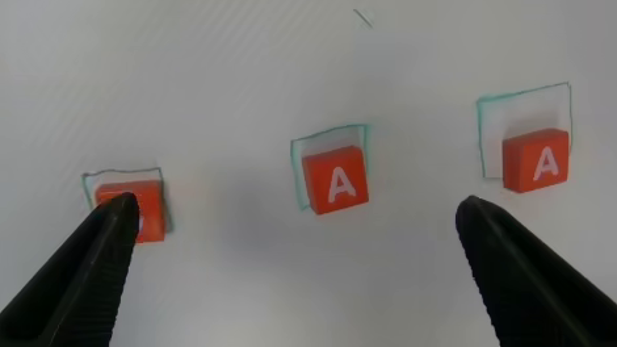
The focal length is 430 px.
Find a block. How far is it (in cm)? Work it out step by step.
Position in the image: (536, 151)
Edge pixels: (536, 132), (536, 188)
Apparent size = 188 - 132 = 56 px
Real size ≈ 3.2 cm
Distance = focal length * real size / apparent size = 430 * 3.2 / 56 = 24.6 cm
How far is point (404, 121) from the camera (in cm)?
23.0
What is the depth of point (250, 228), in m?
0.239
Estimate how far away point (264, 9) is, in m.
0.202
